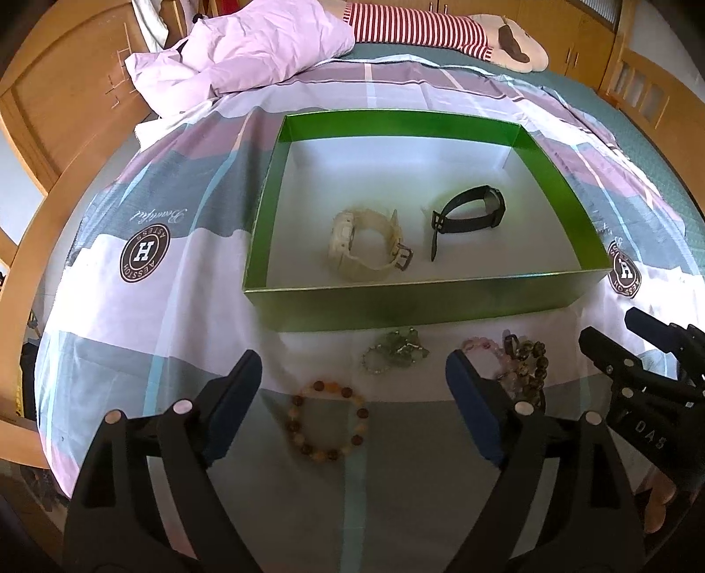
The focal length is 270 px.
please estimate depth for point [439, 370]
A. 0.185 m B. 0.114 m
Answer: A
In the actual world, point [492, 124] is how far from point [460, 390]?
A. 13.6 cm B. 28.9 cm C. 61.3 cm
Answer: B
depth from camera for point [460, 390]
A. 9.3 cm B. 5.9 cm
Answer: A
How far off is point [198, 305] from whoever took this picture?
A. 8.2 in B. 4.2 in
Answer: A
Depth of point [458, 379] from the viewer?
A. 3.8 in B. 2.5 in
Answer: A
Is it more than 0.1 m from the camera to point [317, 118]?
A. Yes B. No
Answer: A
